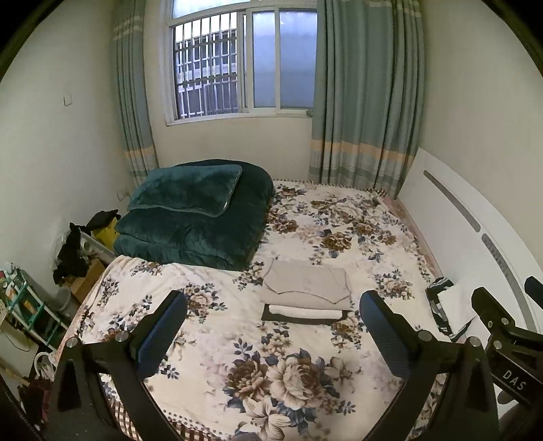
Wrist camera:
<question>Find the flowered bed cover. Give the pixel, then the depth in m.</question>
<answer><305, 356>, 0.66 meters</answer>
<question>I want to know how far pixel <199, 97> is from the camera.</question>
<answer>1.74 meters</answer>
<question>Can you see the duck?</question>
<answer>no</answer>
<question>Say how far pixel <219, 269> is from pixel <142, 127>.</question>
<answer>1.73 meters</answer>
